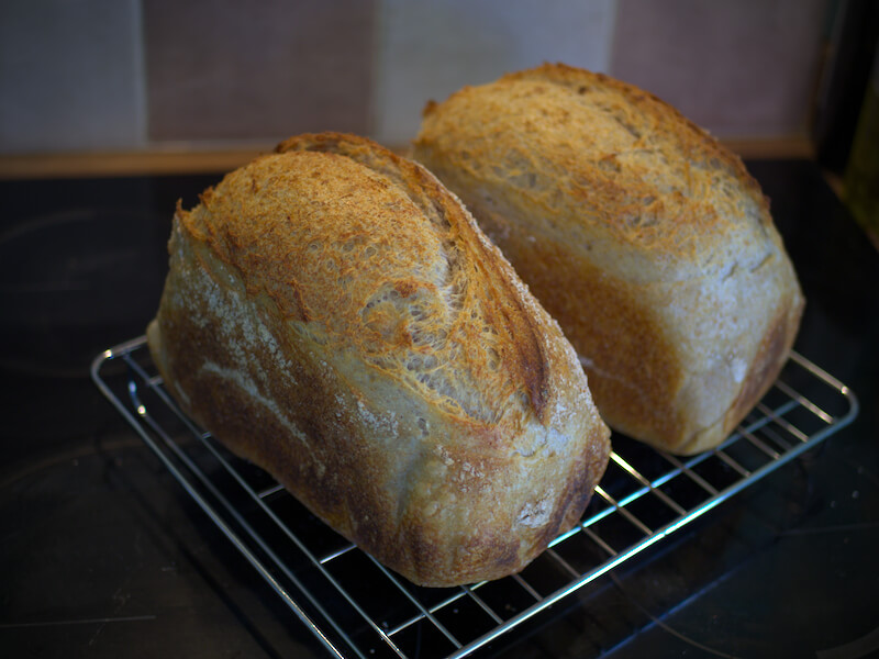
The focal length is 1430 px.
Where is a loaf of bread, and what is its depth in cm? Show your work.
Location: (378, 360)
Edges: (207, 192), (559, 532)
Size in pixels = sqrt((559 - 207)**2 + (532 - 192)**2) = 489 px
Physical size ~ 19.0 cm
Distance from the camera = focal length * physical size / size in pixels = 1430 * 19.0 / 489 = 55.6 cm
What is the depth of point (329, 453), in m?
0.562
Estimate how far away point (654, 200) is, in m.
0.611
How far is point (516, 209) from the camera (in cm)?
63.2
